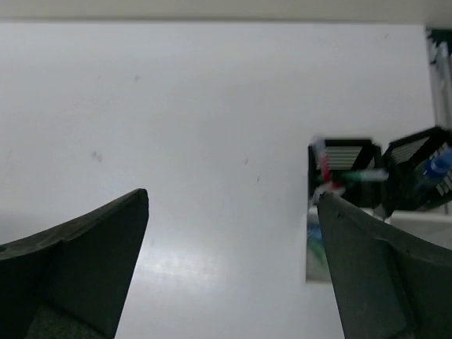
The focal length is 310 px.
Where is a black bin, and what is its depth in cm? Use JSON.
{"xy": [406, 152], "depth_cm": 39.9}
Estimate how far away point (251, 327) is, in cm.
40.1
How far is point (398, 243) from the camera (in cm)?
8.3
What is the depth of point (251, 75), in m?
0.56
